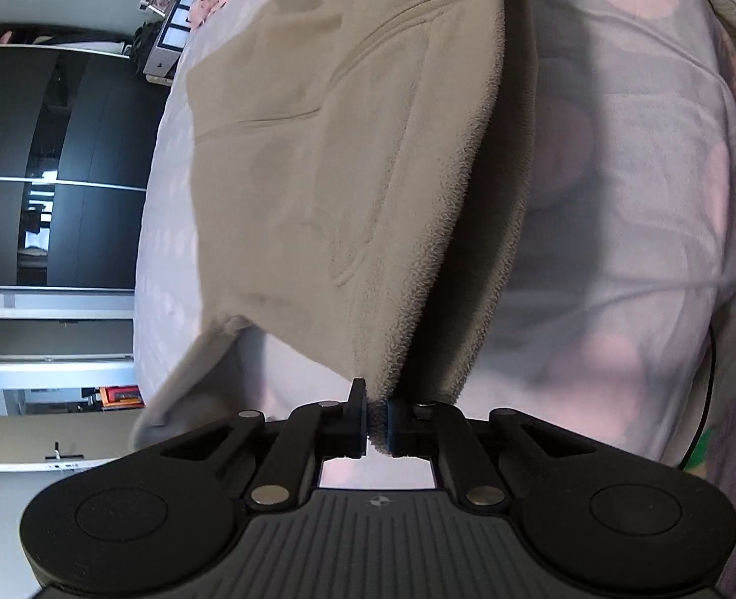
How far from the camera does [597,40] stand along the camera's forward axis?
16.7 cm

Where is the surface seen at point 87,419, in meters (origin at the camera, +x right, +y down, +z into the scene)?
(-1.980, 0.830, 1.915)

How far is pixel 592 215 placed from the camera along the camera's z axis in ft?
0.619

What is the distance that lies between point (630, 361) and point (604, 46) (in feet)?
0.690

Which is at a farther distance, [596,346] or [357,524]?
[596,346]

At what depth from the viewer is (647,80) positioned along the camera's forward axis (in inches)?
5.89

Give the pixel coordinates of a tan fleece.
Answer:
[328,179]

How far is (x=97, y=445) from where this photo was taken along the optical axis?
1.638 meters

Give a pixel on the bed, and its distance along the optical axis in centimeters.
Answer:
[622,219], 17.7 centimeters

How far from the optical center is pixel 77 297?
1.836 meters

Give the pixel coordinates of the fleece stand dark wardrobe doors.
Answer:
[59,170]

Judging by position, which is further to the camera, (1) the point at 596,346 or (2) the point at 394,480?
(2) the point at 394,480

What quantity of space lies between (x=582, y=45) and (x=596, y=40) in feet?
0.040

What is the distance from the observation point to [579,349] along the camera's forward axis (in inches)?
7.83

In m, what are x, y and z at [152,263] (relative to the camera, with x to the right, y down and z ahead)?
(-0.740, -0.121, 1.098)

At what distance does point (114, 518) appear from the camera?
0.147ft

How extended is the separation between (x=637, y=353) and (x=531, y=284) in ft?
0.272

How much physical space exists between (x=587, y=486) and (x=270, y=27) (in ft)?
1.759

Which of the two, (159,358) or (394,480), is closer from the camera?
(394,480)

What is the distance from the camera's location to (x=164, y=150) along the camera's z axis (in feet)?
3.683
